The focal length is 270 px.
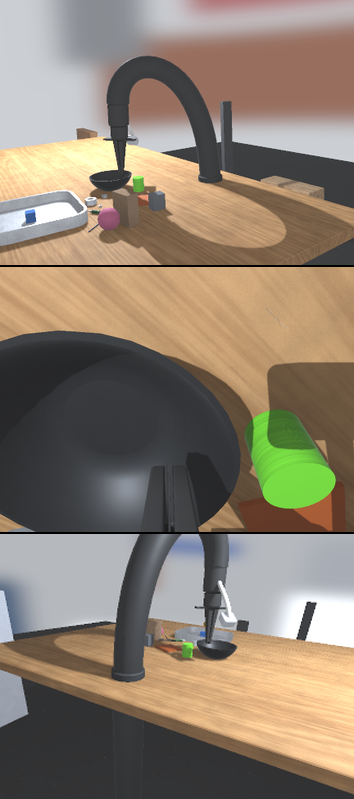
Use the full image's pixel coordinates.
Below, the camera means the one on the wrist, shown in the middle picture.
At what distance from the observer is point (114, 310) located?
141 mm

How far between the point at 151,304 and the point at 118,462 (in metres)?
0.115

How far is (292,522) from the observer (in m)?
0.236

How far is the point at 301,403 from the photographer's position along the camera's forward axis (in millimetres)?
174

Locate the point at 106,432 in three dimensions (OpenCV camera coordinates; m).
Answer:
(-0.049, 0.023, 0.181)

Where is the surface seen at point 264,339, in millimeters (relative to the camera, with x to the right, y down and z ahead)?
(49, -33, 151)

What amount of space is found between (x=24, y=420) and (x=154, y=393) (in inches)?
3.27

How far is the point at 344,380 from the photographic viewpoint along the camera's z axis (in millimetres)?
165

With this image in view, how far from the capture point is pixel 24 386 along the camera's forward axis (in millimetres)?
147

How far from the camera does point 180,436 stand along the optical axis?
17.6 centimetres

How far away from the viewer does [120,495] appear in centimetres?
19.4

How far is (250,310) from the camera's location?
0.142m

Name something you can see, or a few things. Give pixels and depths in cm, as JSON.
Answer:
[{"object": "bowl", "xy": [86, 434], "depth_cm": 18.2}, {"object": "cylinder", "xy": [287, 461], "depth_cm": 14.0}, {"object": "tile", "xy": [295, 523], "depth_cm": 23.8}]
